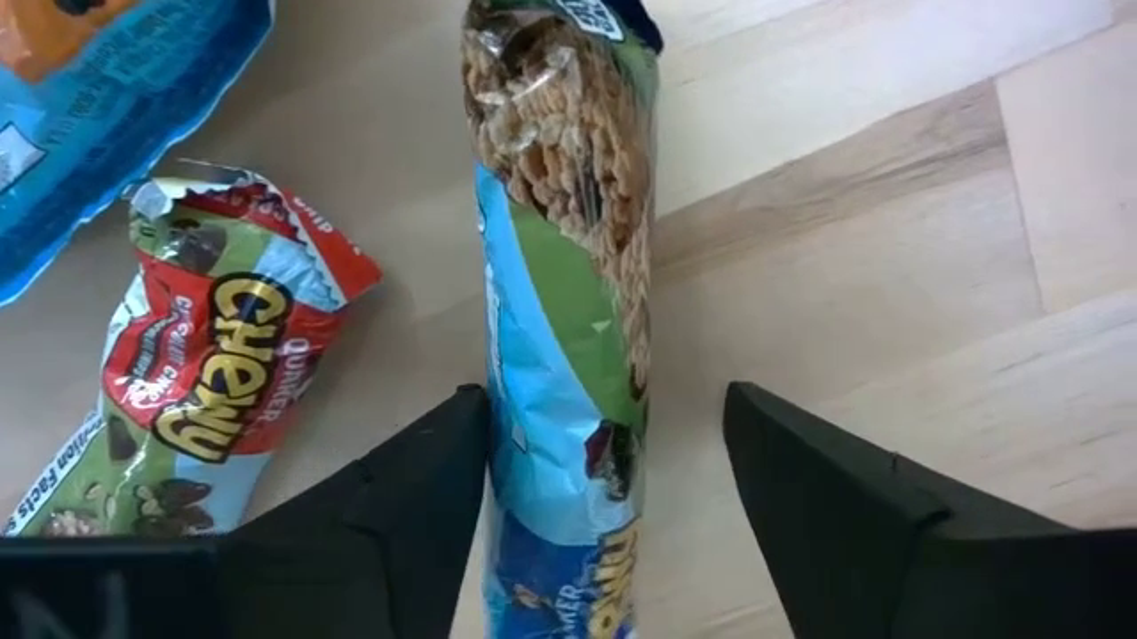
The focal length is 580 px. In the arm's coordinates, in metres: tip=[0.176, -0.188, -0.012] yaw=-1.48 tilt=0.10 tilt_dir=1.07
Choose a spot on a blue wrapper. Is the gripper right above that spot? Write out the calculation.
Blue wrapper: at (107, 123)
Spot straight below the gripper: (620, 414)
Gap right in the image ≈ -0.072 m
Gap up in the image ≈ 0.052 m
Image right, in the arm's axes = (cos(yaw), sin(yaw)) = (cos(-1.48), sin(-1.48)) = (0.091, -0.996)
Image up, in the arm's axes = (-sin(yaw), cos(yaw)) = (0.996, 0.091)
Move = gap right × image right + gap up × image up = -0.072 × (0.091, -0.996) + 0.052 × (0.996, 0.091) = (0.045, 0.076) m
New position = tip + move = (0.176, -0.188) + (0.045, 0.076) = (0.221, -0.112) m
Length of the move = √(0.045² + 0.076²) = 0.088 m
Lined up (within 0.02 m)? 0.088 ≥ 0.02, so no
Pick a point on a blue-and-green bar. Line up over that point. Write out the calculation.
Blue-and-green bar: at (560, 355)
Spot straight below the gripper: (620, 414)
Gap right in the image ≈ -0.009 m
Gap up in the image ≈ 0.021 m
Image right, in the arm's axes = (cos(yaw), sin(yaw)) = (cos(-1.48), sin(-1.48)) = (0.091, -0.996)
Image up, in the arm's axes = (-sin(yaw), cos(yaw)) = (0.996, 0.091)
Move = gap right × image right + gap up × image up = -0.009 × (0.091, -0.996) + 0.021 × (0.996, 0.091) = (0.020, 0.011) m
New position = tip + move = (0.176, -0.188) + (0.020, 0.011) = (0.196, -0.177) m
Length of the move = √(0.020² + 0.011²) = 0.023 m
Lined up already (within 0.02 m)? 0.023 ≥ 0.02, so no
